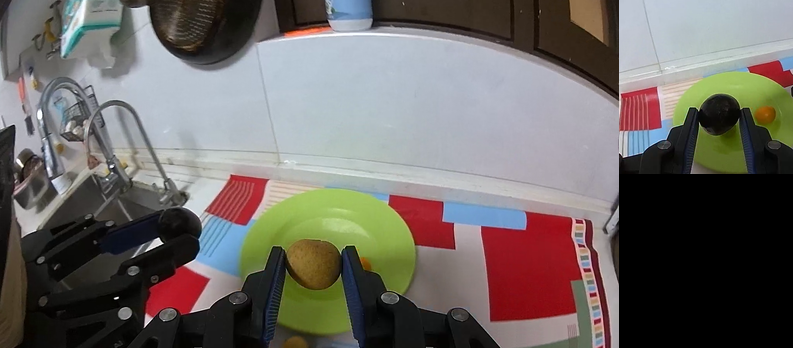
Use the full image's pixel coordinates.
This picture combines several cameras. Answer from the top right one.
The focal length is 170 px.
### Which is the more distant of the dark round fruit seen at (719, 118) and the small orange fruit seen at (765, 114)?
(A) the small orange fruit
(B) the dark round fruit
A

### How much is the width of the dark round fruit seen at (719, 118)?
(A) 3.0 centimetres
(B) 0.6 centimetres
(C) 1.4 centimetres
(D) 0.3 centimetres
A

